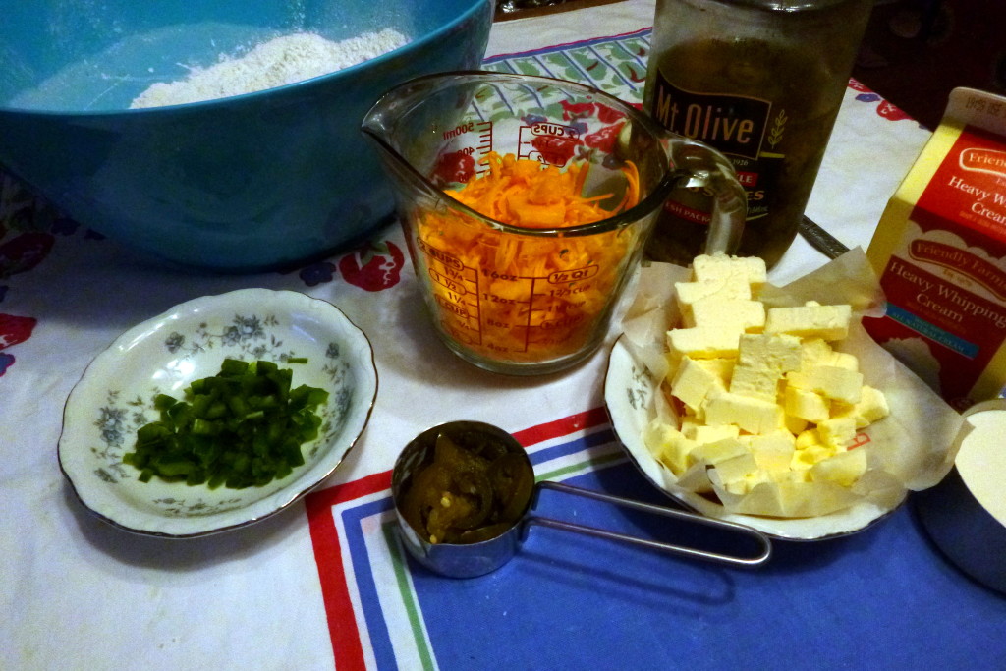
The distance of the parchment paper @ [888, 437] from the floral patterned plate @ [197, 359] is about 29 centimeters.
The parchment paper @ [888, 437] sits 30 centimeters from the camera.
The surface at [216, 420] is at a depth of 32 centimeters.
